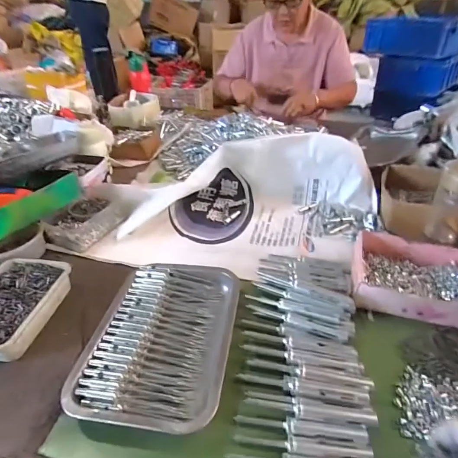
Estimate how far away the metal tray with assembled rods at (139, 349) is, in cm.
47.0
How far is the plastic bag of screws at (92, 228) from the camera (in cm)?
70.6
